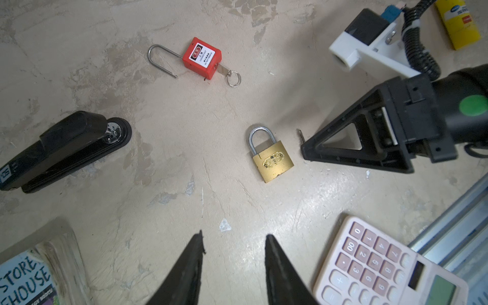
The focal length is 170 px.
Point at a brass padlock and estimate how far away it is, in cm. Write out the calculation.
Pixel: (273, 162)
Edge pixels: (253, 159), (282, 143)
Size in the image = sqrt((282 - 253)**2 + (159 - 143)**2) = 33 px
Real size ~ 4.6 cm
Depth = focal length * real size / size in the image = 170 * 4.6 / 33 = 23.7 cm
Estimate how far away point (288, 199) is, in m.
0.249
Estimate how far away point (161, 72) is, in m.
0.264
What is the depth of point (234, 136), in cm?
25.7
